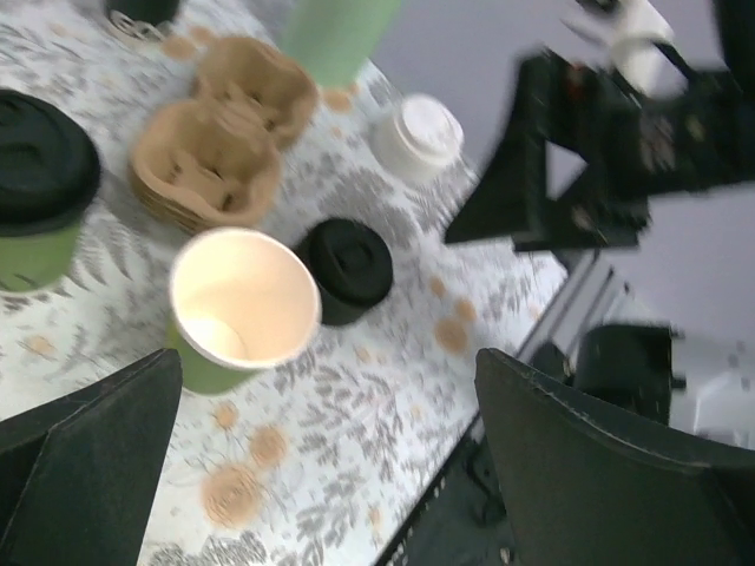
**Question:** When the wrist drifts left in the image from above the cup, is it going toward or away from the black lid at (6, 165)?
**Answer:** Toward.

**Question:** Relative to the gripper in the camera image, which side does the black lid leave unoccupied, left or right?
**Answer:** Right.

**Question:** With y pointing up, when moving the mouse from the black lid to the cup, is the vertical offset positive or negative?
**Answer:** Negative.

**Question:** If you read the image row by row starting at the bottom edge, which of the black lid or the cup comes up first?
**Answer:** The cup.

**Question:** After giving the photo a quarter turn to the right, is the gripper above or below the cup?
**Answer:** Below.

